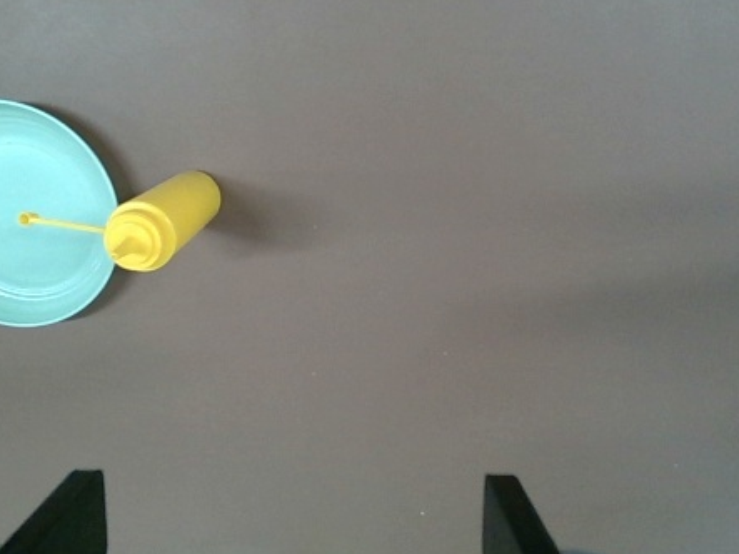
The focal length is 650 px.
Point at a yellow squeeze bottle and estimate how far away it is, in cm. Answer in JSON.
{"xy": [159, 221], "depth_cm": 41.0}
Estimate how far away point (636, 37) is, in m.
0.493
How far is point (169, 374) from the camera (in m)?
0.602
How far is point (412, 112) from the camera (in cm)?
52.1
